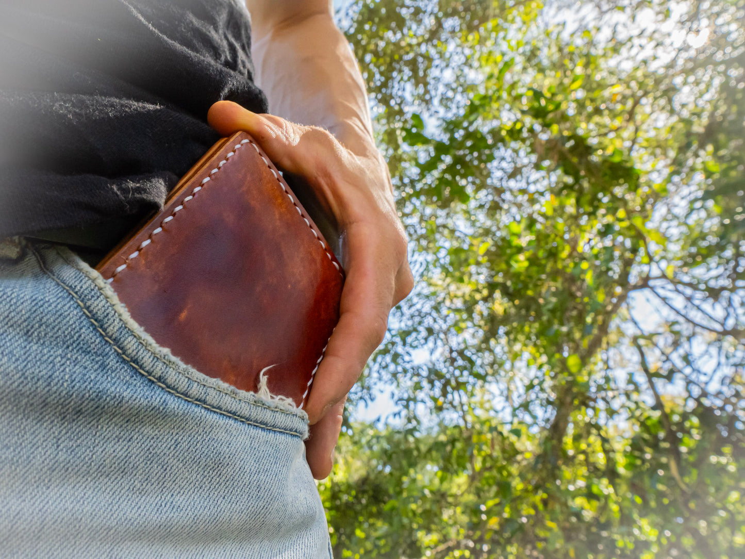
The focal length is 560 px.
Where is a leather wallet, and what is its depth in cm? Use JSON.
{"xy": [233, 275], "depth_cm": 24.8}
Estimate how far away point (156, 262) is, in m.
0.224
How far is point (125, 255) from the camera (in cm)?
21.8
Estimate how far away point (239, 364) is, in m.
0.243
